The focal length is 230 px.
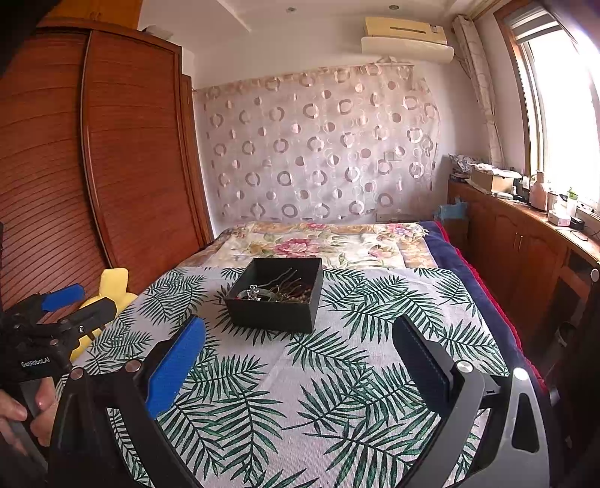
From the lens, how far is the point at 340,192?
6.883 feet

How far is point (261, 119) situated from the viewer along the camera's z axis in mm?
1914

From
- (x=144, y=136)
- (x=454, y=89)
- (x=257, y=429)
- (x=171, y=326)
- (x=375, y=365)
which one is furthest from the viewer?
(x=454, y=89)

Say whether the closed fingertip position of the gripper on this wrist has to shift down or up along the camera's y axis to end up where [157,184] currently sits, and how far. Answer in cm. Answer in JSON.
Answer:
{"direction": "up", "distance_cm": 40.8}

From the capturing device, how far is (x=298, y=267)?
409 millimetres

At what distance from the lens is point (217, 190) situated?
7.516 ft

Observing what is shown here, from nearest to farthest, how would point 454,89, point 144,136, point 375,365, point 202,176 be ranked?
point 375,365
point 144,136
point 454,89
point 202,176

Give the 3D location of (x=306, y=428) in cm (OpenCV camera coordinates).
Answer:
(0.8, 17.9, 18.6)

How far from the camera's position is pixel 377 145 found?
1.838 meters

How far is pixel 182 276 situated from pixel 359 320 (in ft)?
1.378

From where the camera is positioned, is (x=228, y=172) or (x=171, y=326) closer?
(x=171, y=326)

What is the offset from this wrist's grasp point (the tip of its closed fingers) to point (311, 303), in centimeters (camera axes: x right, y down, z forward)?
(1.6, 3.2, 18.1)

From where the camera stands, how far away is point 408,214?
2.027m

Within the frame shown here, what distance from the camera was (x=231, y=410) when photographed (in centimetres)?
21.0

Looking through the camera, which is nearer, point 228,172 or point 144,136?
point 144,136

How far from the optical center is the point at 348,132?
1.842 metres

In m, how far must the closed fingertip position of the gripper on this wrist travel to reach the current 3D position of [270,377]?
0.173

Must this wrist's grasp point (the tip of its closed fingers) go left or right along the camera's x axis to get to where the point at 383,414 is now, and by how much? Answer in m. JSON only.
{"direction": "right", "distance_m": 0.087}

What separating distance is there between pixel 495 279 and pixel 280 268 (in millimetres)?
1551

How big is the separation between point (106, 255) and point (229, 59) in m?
2.206

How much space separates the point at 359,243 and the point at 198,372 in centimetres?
112.0

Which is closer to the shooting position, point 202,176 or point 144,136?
point 144,136

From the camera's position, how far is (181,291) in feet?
1.494

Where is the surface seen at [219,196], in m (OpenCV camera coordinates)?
(-0.846, -0.606, 2.315)

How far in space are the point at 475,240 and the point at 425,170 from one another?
2.623ft

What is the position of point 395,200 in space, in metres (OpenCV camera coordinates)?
(0.912, -0.496, 2.006)

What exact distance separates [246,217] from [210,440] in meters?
2.317
